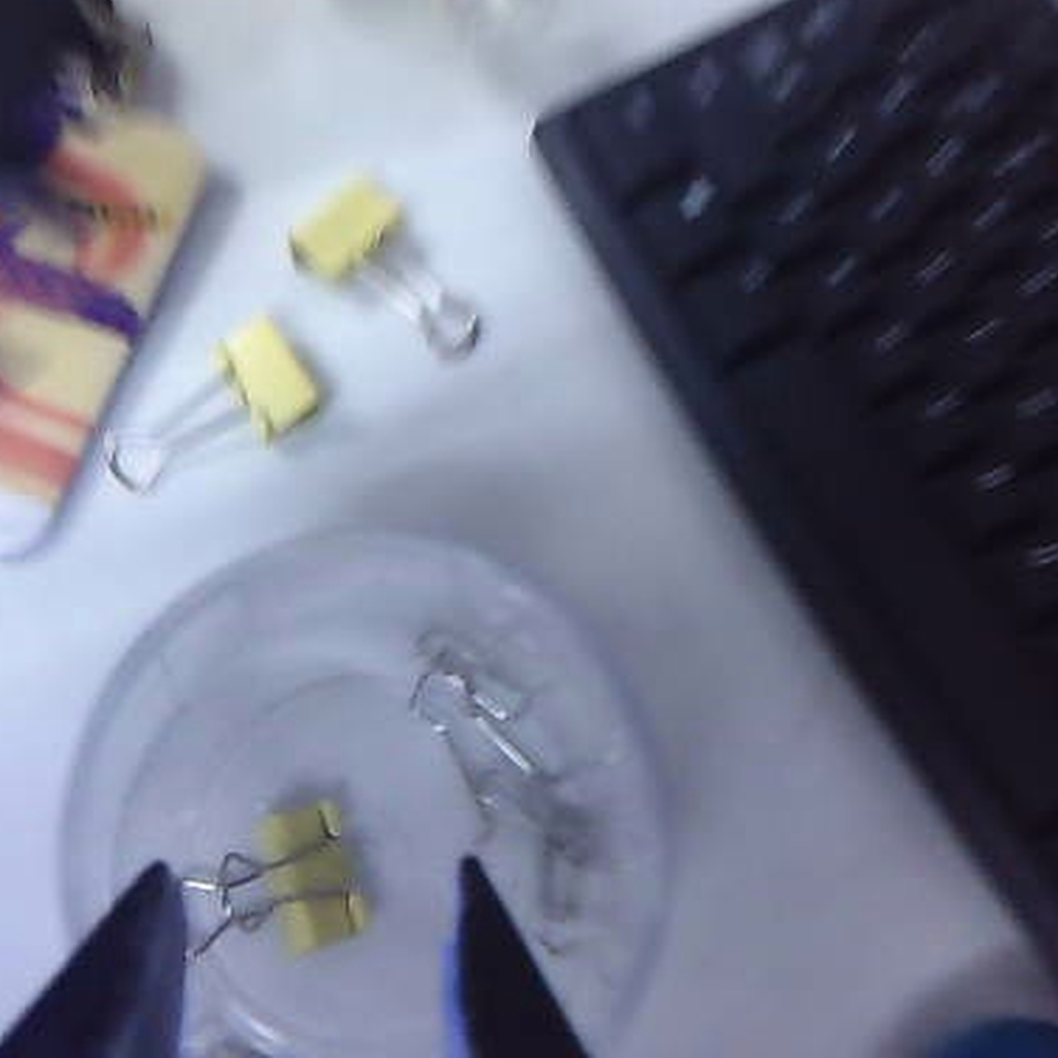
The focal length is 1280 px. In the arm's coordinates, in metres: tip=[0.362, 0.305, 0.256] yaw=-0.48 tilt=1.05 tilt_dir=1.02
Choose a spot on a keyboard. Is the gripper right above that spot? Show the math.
Keyboard: pixel (997, 367)
Going straight down, the gripper lands at: (279, 993)
Error right in the picture: about 0.152 m
Error up in the picture: about 0.132 m
Picture right, in the arm's axes = (cos(yaw), sin(yaw)) = (cos(-0.48), sin(-0.48)) = (0.887, -0.462)
Picture up, in the arm's axes = (-sin(yaw), cos(yaw)) = (0.462, 0.887)
Move = error right * picture right + error up * picture up = 0.152 * (0.887, -0.462) + 0.132 * (0.462, 0.887) = (0.196, 0.047) m
New position = tip + move = (0.362, 0.305) + (0.196, 0.047) = (0.558, 0.352) m
Distance to move = sqrt(0.196^2 + 0.047^2) = 0.202 m
Lined up (within 0.02 m)? 0.202 >= 0.02, so no
